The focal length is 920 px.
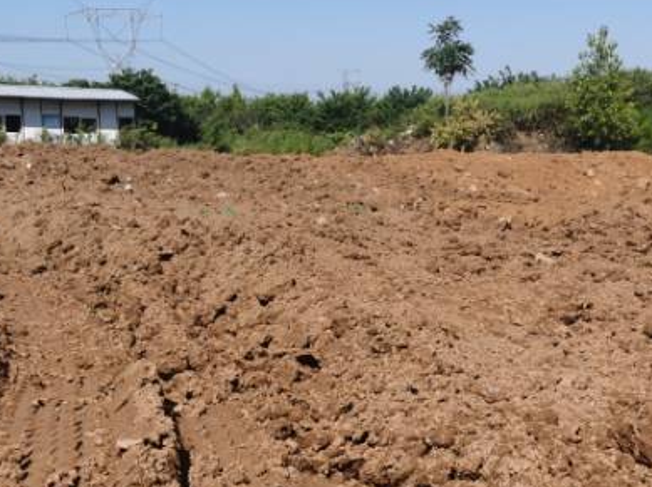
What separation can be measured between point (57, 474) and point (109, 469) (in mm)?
340

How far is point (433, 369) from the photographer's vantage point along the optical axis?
6.66 meters

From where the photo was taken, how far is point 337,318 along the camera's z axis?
7.61 m

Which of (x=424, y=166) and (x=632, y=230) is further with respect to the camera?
(x=424, y=166)

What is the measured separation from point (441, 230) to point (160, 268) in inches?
144

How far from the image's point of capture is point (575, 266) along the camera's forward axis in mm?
9233

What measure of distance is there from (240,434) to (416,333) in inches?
62.5

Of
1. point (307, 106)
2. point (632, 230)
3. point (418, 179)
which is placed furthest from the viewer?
point (307, 106)

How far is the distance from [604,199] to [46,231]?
7.39m

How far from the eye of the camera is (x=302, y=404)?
695 centimetres

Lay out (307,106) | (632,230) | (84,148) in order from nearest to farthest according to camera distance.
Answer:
(632,230)
(84,148)
(307,106)

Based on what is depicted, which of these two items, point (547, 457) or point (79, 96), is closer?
point (547, 457)

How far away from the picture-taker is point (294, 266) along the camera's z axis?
917 cm

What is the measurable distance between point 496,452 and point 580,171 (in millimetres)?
9860

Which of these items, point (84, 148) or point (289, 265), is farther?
point (84, 148)

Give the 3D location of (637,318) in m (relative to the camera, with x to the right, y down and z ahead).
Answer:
(2.58, 0.61, 7.35)

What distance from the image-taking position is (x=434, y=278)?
9.17 metres

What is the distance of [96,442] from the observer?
656cm

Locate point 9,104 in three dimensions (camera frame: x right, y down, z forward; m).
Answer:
(-12.35, -5.34, 38.88)

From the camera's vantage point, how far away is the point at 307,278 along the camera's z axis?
8.77 metres

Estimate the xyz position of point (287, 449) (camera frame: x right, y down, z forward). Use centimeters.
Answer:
(-28, 149, 657)

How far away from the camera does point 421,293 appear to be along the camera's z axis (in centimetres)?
856

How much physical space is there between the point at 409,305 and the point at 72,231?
4.66 metres
